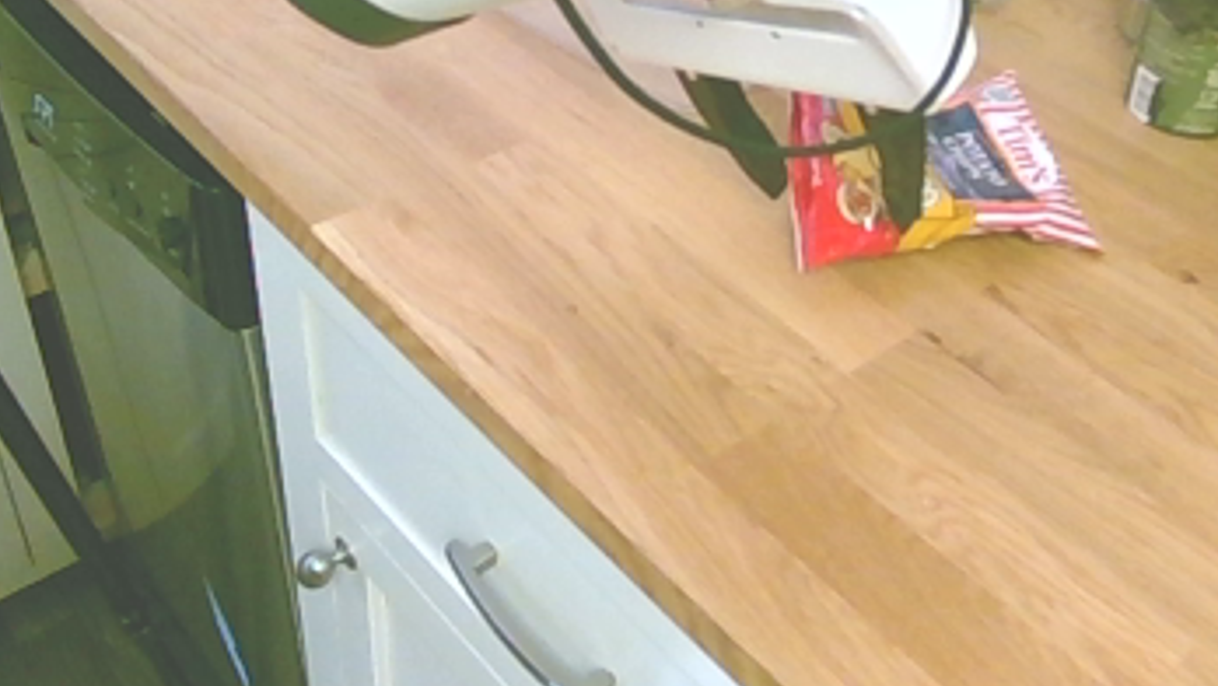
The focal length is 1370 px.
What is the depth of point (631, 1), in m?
0.652
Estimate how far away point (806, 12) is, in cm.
57.7
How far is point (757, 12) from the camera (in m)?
0.598
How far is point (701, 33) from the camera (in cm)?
63.3
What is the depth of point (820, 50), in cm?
58.7
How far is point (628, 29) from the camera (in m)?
0.670
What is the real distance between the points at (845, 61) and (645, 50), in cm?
12.9
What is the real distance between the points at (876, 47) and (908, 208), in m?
0.119
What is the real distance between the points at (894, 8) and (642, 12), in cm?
15.4
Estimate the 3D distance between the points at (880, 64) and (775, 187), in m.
0.165
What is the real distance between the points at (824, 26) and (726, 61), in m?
0.073
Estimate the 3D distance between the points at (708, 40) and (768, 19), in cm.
4.5
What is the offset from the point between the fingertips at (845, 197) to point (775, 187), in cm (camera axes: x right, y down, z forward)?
-3.5, -0.6, 2.1
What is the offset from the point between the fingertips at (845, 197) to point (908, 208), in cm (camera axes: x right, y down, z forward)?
2.6, 0.6, -4.5
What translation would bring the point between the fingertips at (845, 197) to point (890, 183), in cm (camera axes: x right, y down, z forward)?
1.5, -0.5, -5.7
